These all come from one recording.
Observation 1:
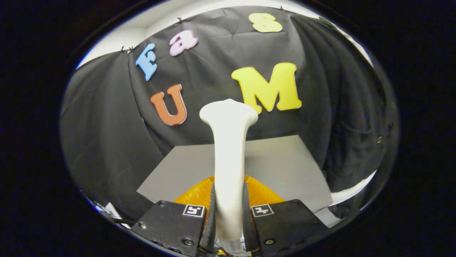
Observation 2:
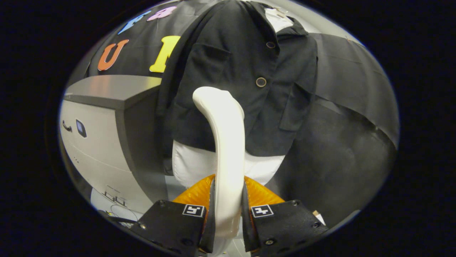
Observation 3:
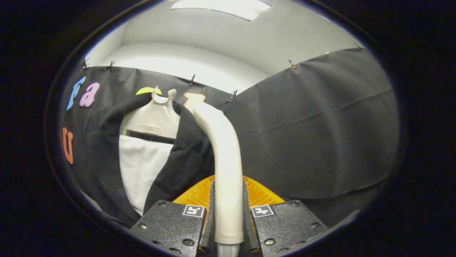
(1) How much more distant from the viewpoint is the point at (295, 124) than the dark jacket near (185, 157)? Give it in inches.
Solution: 9.3
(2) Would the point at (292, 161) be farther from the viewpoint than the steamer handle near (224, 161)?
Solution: yes
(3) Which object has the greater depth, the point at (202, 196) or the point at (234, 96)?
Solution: point at (234, 96)
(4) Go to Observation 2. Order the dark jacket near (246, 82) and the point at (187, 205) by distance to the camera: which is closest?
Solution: point at (187, 205)
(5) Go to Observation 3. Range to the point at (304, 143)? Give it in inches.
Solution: 14.8
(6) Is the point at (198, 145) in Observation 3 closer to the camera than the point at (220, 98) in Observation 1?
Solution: yes
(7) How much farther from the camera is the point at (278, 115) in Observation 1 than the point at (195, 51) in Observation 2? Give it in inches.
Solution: 19.5
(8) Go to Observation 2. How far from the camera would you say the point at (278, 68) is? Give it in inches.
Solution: 8.4
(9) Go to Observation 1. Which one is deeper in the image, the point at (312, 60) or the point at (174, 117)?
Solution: point at (174, 117)
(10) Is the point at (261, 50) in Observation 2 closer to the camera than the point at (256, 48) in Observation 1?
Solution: yes
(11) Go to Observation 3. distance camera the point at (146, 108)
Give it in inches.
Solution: 8.1
